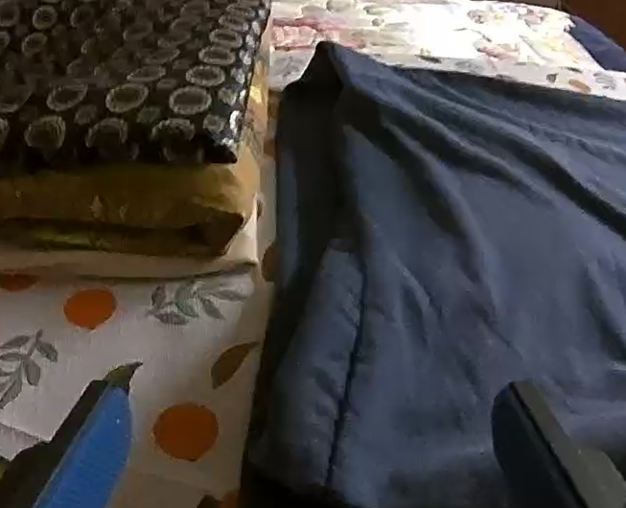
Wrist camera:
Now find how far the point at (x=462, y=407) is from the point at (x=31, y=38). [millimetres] 269
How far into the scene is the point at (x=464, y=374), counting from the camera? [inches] 7.3
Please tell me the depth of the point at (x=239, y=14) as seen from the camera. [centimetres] 26.5
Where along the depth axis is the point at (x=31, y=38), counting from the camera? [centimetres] 27.2
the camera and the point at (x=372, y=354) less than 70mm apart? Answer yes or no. no
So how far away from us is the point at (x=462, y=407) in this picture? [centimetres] 17.6
